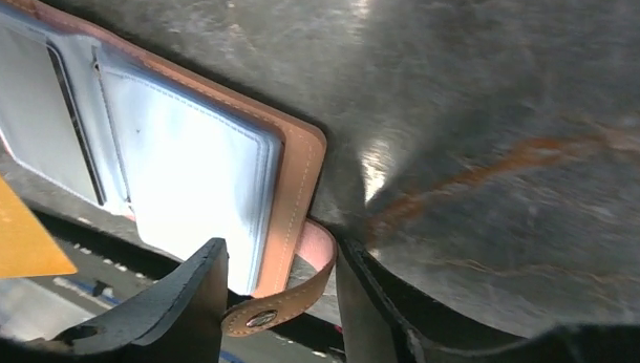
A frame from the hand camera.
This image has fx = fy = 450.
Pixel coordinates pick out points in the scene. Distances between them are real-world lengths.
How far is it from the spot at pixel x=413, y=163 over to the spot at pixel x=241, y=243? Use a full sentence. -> The real-world distance between the spot at pixel x=413, y=163 and the spot at pixel x=241, y=243 is approximately 3.0 inches.
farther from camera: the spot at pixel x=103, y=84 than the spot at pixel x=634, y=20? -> yes
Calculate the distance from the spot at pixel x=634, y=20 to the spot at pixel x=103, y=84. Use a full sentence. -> Measured in 3D, the distance from the spot at pixel x=634, y=20 to the spot at pixel x=103, y=84 is 5.3 inches.
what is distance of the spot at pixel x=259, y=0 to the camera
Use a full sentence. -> The camera is separated from the spot at pixel x=259, y=0 by 4.1 inches.
